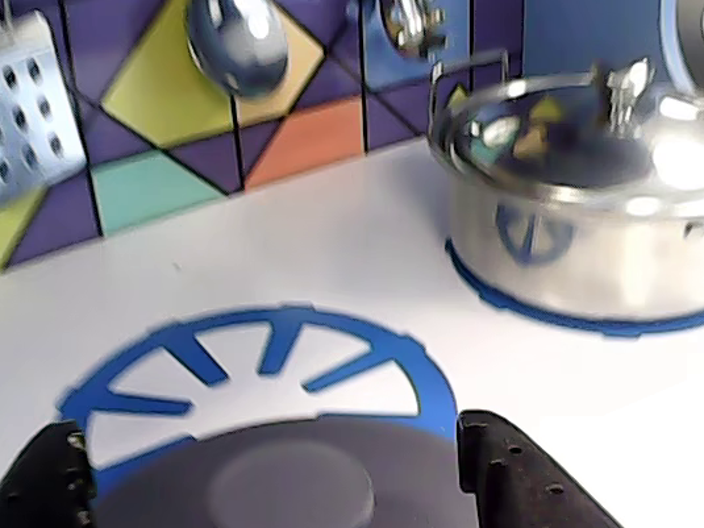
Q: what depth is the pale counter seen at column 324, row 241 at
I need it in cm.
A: Close to 29.1 cm.
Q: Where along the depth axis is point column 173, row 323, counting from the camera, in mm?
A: The camera is 252 mm from point column 173, row 323.
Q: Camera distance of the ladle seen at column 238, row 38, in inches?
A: It's about 10.7 in away.
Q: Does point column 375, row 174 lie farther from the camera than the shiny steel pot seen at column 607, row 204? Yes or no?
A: yes
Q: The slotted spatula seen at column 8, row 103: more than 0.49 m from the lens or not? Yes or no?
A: no
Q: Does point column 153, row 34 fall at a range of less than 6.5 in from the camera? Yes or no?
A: no
